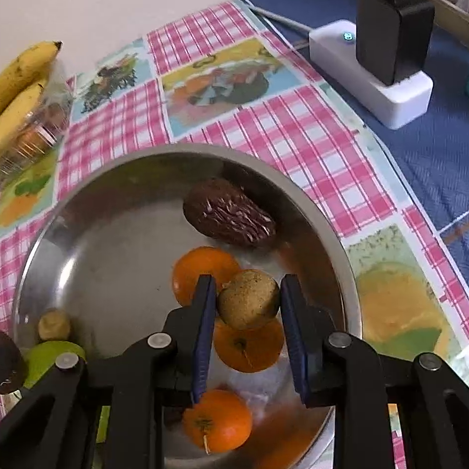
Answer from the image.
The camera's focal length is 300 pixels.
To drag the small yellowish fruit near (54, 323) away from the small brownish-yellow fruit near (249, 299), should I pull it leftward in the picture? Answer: Yes.
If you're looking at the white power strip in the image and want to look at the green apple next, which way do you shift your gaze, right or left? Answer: Left.
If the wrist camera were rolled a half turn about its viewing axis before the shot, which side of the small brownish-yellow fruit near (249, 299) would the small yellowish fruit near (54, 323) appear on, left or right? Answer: Right.
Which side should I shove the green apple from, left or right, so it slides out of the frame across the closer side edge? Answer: Right.
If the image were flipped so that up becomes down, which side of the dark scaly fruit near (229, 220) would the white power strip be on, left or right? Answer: Right.
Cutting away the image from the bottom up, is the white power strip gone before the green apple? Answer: No.
